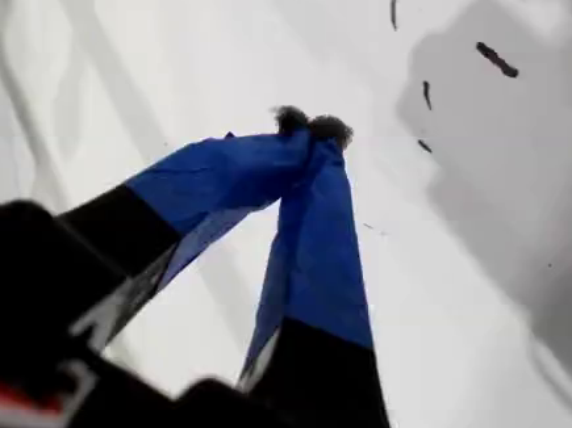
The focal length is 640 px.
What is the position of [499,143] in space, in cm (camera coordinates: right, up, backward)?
(6.0, 2.0, -18.1)

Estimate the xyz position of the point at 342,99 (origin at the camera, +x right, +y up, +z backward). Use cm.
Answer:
(2.0, 4.1, -22.8)

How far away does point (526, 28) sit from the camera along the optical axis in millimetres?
169

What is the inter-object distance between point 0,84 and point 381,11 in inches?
16.04

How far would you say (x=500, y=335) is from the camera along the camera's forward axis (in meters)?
0.194

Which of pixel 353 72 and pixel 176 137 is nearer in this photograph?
pixel 353 72

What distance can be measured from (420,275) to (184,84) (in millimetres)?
156

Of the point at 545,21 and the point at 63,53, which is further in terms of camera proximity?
the point at 63,53

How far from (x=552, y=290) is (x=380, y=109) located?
0.079m

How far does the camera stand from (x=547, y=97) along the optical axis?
0.168 m

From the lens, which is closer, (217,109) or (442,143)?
(442,143)

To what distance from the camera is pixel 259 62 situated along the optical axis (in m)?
0.261

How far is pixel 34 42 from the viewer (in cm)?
44.4

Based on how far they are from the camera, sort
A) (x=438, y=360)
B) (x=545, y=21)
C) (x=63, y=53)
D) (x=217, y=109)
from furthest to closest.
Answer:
(x=63, y=53), (x=217, y=109), (x=438, y=360), (x=545, y=21)

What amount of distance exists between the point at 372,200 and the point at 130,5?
0.189 m

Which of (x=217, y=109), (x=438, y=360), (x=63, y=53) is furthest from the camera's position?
(x=63, y=53)

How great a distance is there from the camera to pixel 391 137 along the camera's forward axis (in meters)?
0.213

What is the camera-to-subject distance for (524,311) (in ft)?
0.608

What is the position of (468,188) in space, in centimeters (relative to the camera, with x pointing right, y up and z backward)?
(5.5, 0.8, -19.3)

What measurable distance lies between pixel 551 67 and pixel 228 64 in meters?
0.149

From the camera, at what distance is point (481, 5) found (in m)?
0.178

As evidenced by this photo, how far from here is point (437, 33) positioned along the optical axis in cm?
19.2
